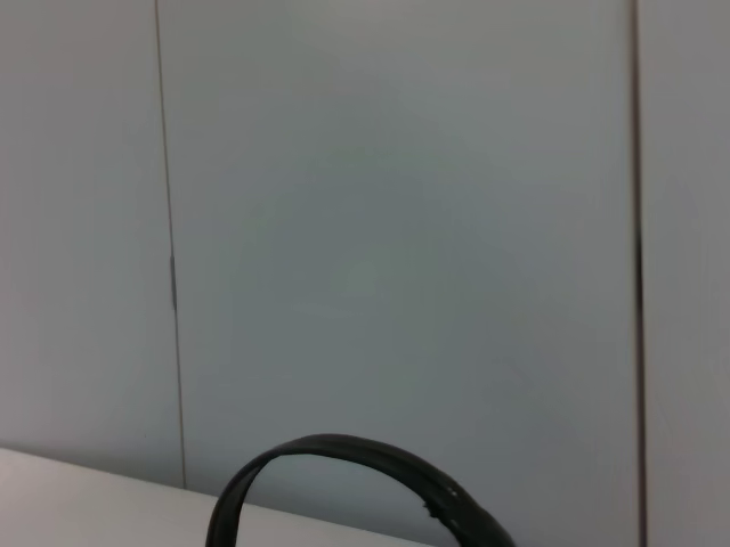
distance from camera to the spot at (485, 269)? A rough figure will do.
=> The camera is 18 inches from the spot at (485, 269).
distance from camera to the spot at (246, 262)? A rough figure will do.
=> The camera is 22 inches from the spot at (246, 262).
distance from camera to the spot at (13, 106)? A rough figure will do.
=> The camera is 27 inches from the spot at (13, 106).
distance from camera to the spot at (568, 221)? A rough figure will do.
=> The camera is 17 inches from the spot at (568, 221).
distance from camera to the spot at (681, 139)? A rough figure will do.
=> The camera is 16 inches from the spot at (681, 139).
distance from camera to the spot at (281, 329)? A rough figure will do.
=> The camera is 22 inches from the spot at (281, 329).
